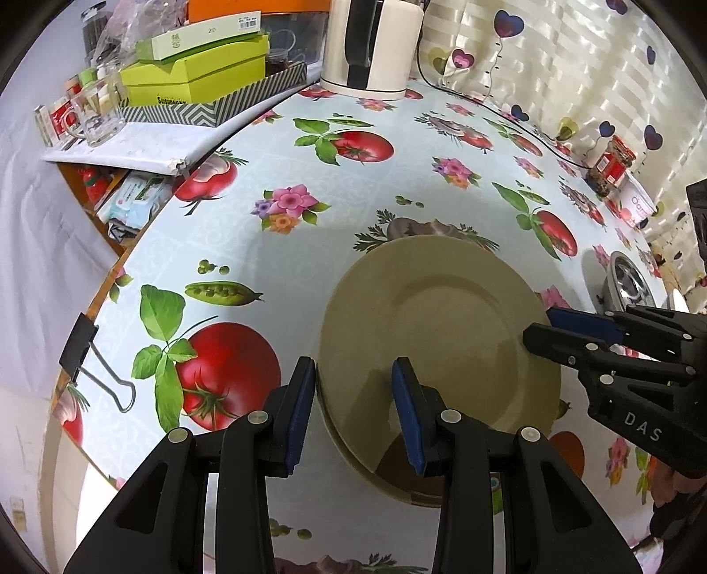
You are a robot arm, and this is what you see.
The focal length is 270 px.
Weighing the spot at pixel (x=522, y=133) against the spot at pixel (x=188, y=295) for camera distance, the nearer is the spot at pixel (x=188, y=295).
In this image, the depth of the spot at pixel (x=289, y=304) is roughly 17 centimeters.
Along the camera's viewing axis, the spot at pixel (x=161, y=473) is 5 centimeters out.
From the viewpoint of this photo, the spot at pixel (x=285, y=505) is 11 centimeters away.
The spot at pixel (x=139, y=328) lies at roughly 14 centimeters from the camera.
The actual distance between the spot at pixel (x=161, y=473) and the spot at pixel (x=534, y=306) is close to 20 centimeters.
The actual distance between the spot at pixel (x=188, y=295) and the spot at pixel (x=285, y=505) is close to 14 centimeters.
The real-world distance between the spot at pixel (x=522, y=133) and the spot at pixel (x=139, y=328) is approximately 65 centimeters.
